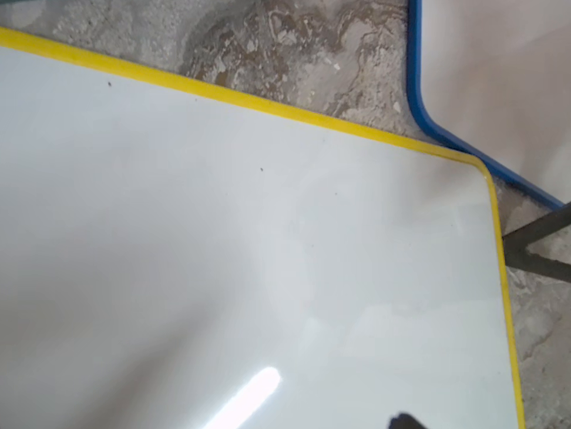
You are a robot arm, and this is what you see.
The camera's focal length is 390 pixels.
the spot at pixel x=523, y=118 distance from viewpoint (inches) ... 12.9
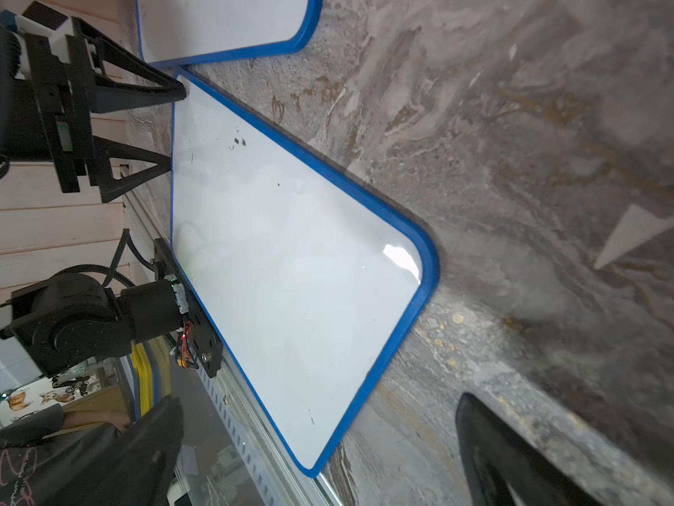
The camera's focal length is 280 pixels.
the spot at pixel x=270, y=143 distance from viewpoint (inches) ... 7.2
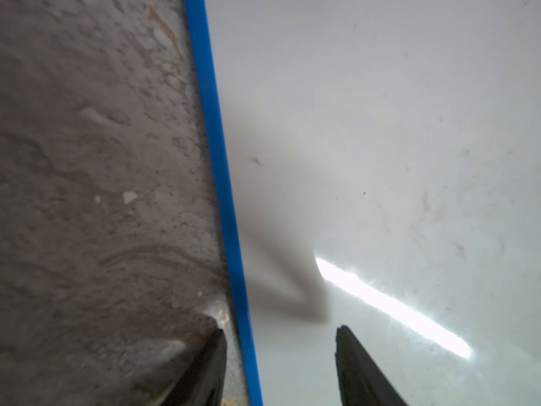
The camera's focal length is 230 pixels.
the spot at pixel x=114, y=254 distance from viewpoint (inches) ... 2.8
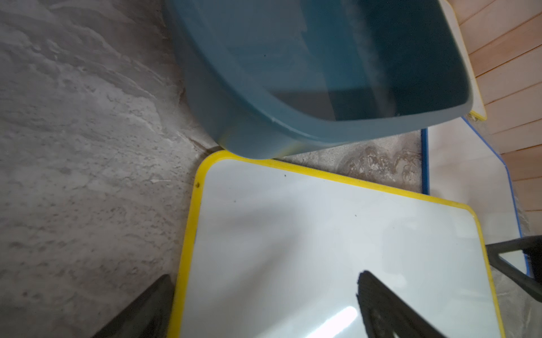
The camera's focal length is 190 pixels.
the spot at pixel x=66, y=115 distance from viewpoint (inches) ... 3.7
